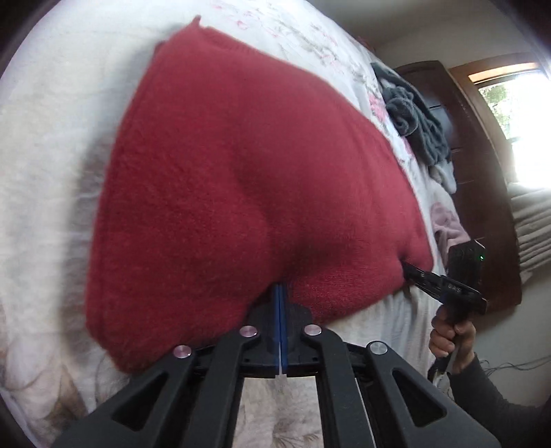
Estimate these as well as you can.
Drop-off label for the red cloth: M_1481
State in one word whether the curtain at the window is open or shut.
Open
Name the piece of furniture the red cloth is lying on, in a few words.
A bed
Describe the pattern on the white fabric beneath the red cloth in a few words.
Faint floral pattern
Based on this photo, what's the distance between the surface at (335, 316) and the red knit sweater at (248, 172), in cm? Number only.
11.7
I need to know: is the red knit sweater at (248, 172) nearer the camera than the surface at (255, 63) is? (Y/N)
Y.
How far away from the viewer does the surface at (335, 316) sit, in cm? Number only.
14.4
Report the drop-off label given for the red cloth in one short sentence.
The drop-off label for the red cloth is M_1481.
